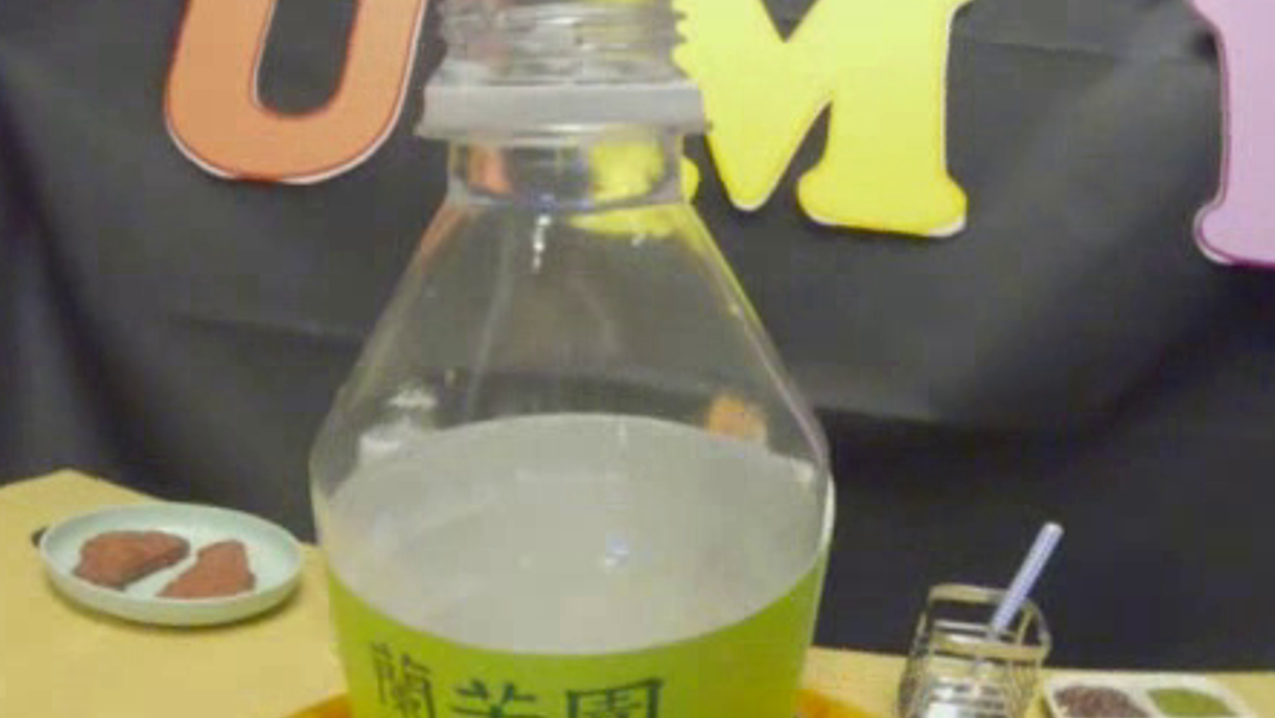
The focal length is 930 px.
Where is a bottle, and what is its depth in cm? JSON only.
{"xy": [566, 474], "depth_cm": 9.4}
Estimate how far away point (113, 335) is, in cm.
87.6
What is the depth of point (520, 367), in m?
0.097
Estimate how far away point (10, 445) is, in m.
0.928
